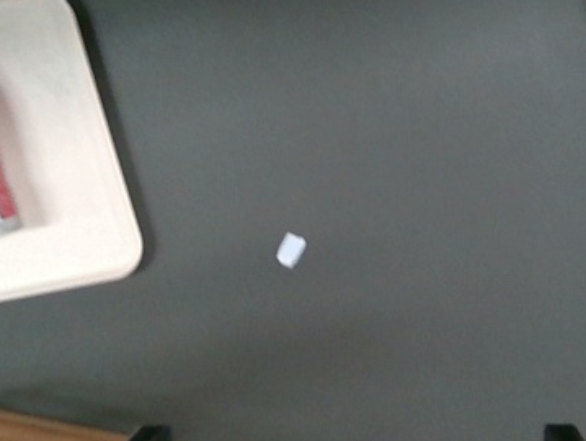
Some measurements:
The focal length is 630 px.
If you stretched a string from the spot at pixel (121, 301) straight to the spot at pixel (203, 373), how long would it be? 104 mm or so.
What's the distance to the tray from the camera position? If something is missing from the image, reply "can't see it". It's roughly 606 mm from the lens.
